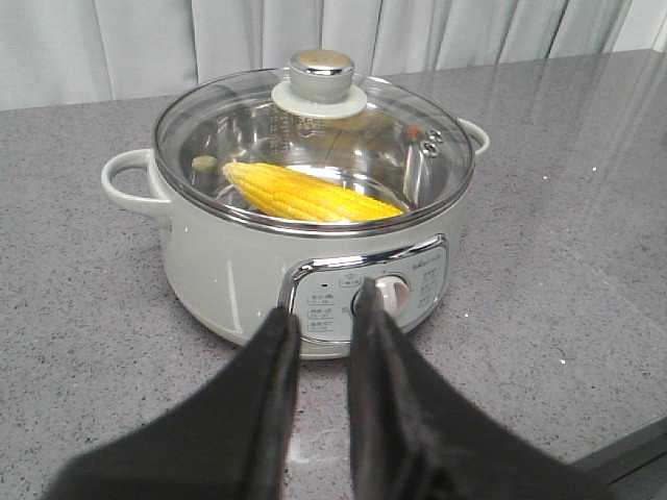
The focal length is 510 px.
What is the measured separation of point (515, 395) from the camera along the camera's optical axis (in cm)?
37.9

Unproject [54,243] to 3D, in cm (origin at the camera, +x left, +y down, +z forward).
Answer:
(25.5, 1.5, 47.0)

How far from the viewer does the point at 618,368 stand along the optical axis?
1.333ft

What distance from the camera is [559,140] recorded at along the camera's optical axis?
28.10 inches

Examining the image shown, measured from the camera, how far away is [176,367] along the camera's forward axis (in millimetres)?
375

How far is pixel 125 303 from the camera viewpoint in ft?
1.377

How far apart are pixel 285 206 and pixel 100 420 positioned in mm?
196

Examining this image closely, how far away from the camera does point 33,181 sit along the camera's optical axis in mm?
541

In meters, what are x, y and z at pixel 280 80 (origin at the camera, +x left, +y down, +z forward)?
(0.049, -0.133, 0.465)

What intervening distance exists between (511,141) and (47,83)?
0.615 meters

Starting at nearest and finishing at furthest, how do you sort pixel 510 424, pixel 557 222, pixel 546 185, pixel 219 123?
pixel 510 424 → pixel 219 123 → pixel 557 222 → pixel 546 185

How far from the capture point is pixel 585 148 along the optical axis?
70.0cm

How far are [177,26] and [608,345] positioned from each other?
0.615 metres

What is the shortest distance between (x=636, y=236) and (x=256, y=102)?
418 millimetres

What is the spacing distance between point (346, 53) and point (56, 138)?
434mm

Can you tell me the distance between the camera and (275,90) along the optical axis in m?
0.364

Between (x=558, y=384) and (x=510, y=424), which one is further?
(x=558, y=384)

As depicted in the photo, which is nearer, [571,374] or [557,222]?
[571,374]

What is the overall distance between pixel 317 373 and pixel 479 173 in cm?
35.8

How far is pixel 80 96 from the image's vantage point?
68.5 cm

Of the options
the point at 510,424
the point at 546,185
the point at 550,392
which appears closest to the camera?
the point at 510,424

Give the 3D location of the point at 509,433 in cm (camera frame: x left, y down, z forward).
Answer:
(-2.5, 2.9, 7.2)

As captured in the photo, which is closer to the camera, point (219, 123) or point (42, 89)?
point (219, 123)
